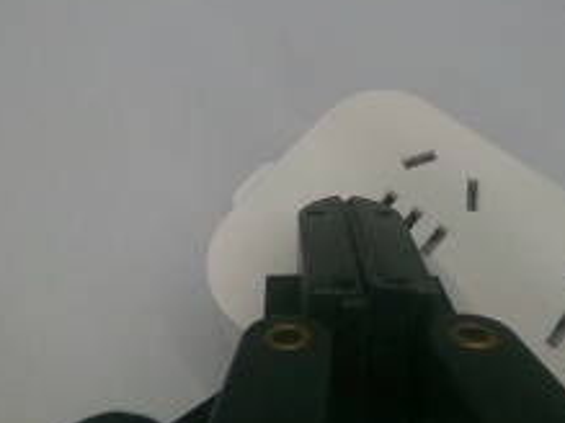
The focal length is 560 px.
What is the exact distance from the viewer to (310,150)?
0.124 m

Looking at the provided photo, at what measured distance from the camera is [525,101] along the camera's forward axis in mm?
168

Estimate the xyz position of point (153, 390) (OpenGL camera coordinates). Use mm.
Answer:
(-31, -42, -133)

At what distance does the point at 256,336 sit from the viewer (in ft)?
0.235

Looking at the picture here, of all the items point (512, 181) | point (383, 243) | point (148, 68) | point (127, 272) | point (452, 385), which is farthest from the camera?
point (148, 68)

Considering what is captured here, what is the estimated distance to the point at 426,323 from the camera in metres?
0.074

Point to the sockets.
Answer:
(421,228)

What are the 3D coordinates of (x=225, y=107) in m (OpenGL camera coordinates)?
(-0.017, 0.031, -0.168)

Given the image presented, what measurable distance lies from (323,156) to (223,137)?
49 millimetres

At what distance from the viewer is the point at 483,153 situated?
123mm

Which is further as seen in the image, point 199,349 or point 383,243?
point 199,349

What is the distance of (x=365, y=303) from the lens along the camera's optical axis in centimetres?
7.3

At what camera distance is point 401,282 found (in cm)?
7.5

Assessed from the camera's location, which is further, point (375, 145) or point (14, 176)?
point (14, 176)

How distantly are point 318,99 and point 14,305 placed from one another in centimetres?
10.2

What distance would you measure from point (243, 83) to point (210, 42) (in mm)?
20

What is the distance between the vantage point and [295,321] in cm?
7.4

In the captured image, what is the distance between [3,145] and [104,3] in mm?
60
